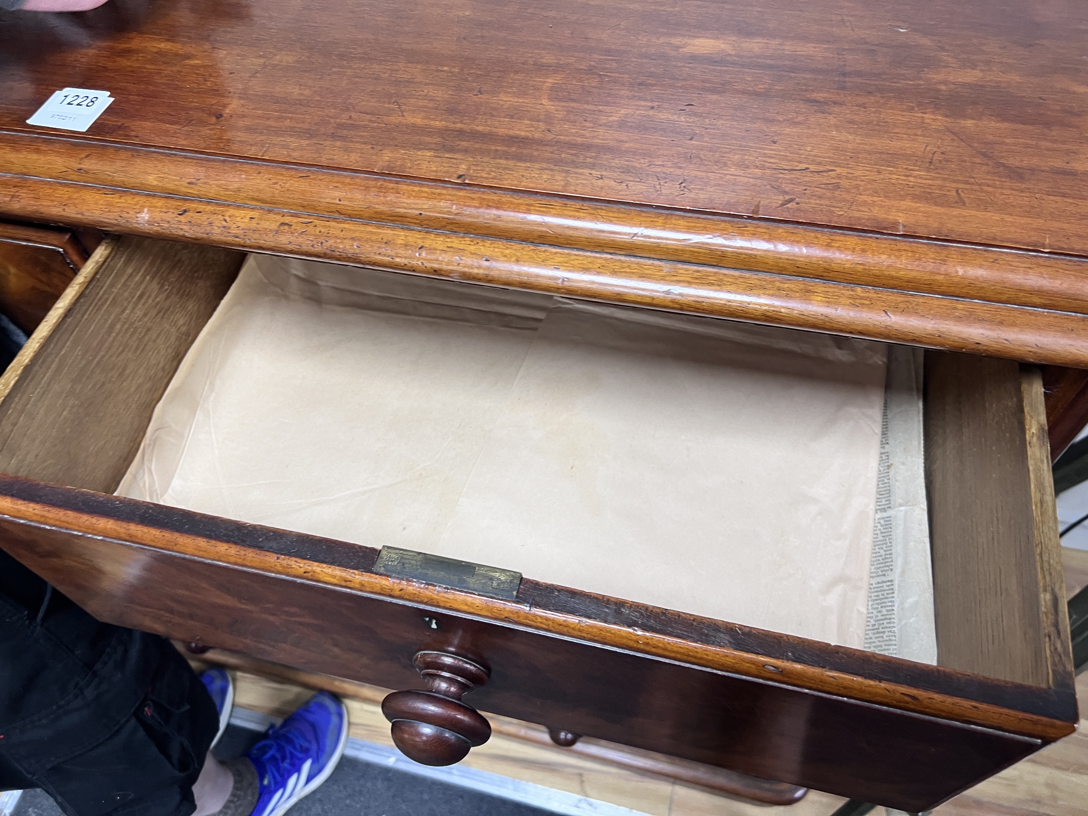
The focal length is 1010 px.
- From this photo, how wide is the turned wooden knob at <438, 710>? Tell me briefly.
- The span of the turned wooden knob at <438, 710> from edge to edge is 57 mm.
